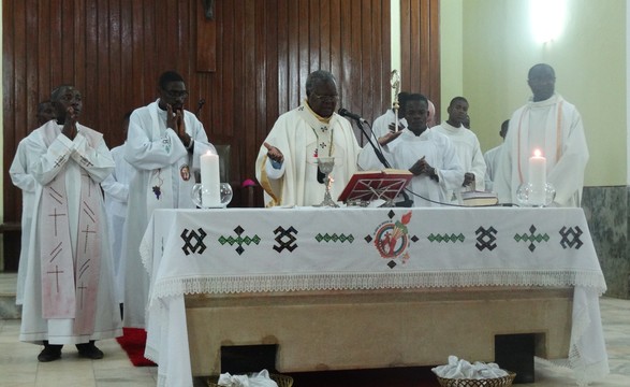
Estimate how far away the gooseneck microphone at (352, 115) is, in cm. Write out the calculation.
Edge pixels: (338, 109), (368, 123)
True size across the line of sight ≈ 16.6 cm
Size in the image = √((368 − 338)² + (123 − 109)²) = 33 px
Focal length ≈ 910 px
Distance from the camera = focal length × true size / size in the image = 910 × 16.6 / 33 = 457.8 cm
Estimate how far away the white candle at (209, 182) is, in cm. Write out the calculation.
Edge pixels: (209, 149), (211, 207)
True size across the line of sight ≈ 26.6 cm
Size in the image = √((211 − 209)² + (207 − 149)²) = 58 px
Distance from the camera = focal length × true size / size in the image = 910 × 26.6 / 58 = 417.3 cm
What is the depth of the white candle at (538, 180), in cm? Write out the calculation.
Edge pixels: (537, 148), (537, 205)
True size across the line of sight ≈ 27.5 cm
Size in the image = 205 − 148 = 57 px
Distance from the camera = focal length × true size / size in the image = 910 × 27.5 / 57 = 439.0 cm
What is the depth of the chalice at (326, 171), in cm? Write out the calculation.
Edge pixels: (325, 157), (329, 206)
True size across the line of sight ≈ 24.7 cm
Size in the image = √((329 − 325)² + (206 − 157)²) = 49 px
Distance from the camera = focal length × true size / size in the image = 910 × 24.7 / 49 = 458.7 cm
